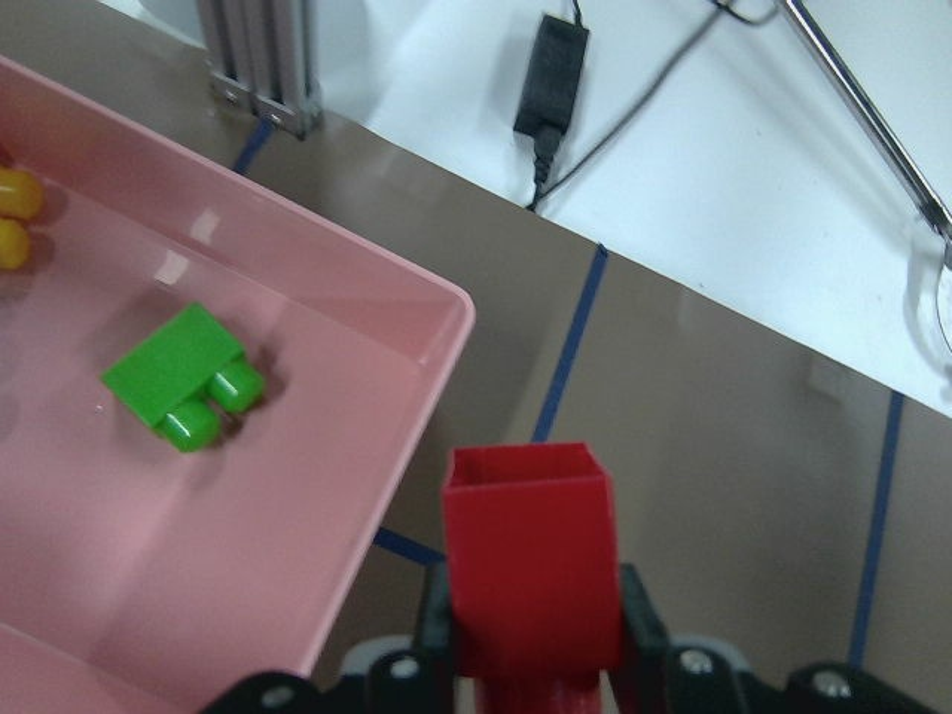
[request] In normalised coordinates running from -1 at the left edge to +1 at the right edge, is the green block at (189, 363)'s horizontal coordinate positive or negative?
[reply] negative
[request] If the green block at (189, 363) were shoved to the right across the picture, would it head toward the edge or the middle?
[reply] the middle
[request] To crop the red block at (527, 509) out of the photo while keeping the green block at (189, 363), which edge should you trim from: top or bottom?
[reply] bottom
